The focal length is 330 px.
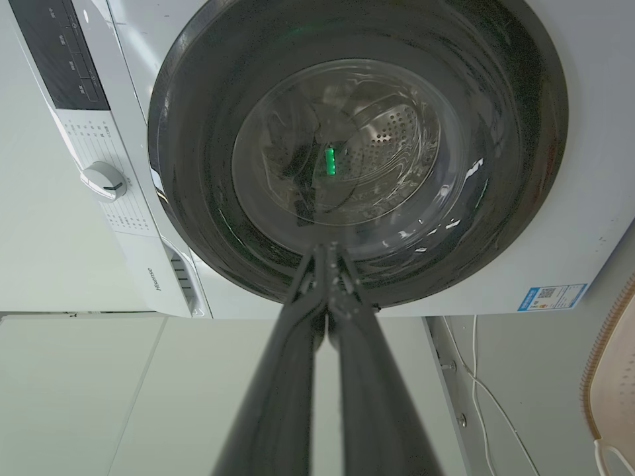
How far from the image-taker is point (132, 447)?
1.032 meters

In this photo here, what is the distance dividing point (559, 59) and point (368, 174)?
251mm

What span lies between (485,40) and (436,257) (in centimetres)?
28.8

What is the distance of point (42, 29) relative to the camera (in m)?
0.360

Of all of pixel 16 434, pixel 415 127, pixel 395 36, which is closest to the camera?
pixel 395 36

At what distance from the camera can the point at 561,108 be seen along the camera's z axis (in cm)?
34.8

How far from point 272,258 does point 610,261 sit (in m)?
0.599

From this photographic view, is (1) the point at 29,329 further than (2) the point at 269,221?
Yes

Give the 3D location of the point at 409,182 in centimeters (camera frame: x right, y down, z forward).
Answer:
(13.3, -8.2, 47.5)

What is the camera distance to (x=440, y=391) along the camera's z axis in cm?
127.3

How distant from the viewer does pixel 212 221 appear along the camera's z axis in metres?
0.444

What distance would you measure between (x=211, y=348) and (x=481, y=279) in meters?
1.099

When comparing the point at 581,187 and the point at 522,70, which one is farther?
the point at 581,187

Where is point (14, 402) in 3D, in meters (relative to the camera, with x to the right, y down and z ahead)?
(-1.111, 0.606, 1.148)

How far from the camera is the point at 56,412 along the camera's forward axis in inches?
44.14

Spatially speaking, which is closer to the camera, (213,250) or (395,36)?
(395,36)

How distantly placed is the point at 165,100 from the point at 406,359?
1.349 meters

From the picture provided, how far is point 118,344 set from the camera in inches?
52.04

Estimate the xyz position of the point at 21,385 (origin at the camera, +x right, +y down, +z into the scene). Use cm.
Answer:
(-112.9, 56.5, 120.2)

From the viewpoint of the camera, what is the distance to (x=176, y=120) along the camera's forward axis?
33.8 cm

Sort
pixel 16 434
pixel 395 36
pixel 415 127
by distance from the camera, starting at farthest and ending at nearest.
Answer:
pixel 16 434 > pixel 415 127 > pixel 395 36

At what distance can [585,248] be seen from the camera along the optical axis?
52.2 cm

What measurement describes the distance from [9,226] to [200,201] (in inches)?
33.10
